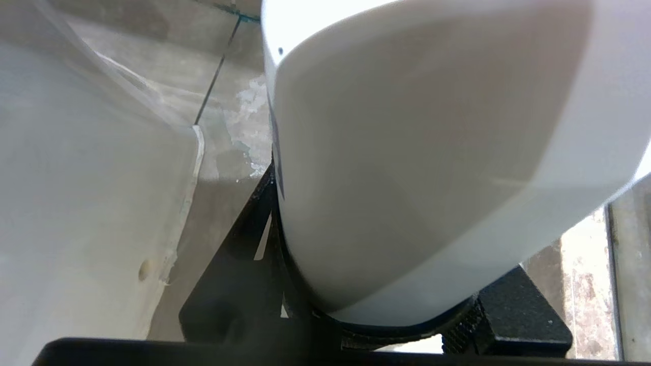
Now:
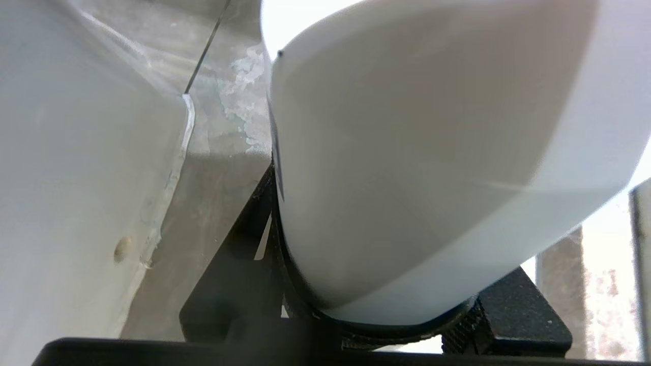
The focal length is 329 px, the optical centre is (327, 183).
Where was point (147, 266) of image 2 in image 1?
[166, 283]
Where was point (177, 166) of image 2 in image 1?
[189, 191]
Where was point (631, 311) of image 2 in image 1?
[608, 312]
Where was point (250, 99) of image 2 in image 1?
[254, 128]
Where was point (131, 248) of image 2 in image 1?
[152, 268]
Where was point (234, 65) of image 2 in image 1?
[238, 96]
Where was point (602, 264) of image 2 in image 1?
[579, 269]
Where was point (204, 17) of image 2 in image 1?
[210, 53]
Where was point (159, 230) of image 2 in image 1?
[176, 250]
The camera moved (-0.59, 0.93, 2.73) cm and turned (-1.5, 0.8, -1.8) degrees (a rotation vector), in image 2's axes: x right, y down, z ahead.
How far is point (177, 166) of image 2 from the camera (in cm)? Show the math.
Same point in image 1: (189, 191)
Lens distortion: small
Without the rotation = (189, 191) rotated by (1.5, -0.8, 1.8) degrees = (184, 178)
Parallax in y = 178 - 166 = 12 px
Pixels from centre = 178 - 183 = -5 px
Depth = (focal length * move down - pixels from centre * move ahead) / parallax = (329 * 0.93 - (-5) * 2.73) / 12 = (305.97 - (-13.65)) / 12 = 319.62 / 12 = 26.6 cm
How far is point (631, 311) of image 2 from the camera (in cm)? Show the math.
Same point in image 1: (608, 312)
Lens distortion: small
Without the rotation = (608, 312) rotated by (1.5, -0.8, 1.8) degrees = (593, 309)
Parallax in x = 593 - 631 = -38 px
Pixels from centre = 593 - 327 = 266 px
Depth = (focal length * move right - pixels from centre * move ahead) / parallax = (329 * (-0.59) - 266 * 2.73) / (-38) = (-194.11 - 726.18) / (-38) = -920.29 / (-38) = 24.2 cm
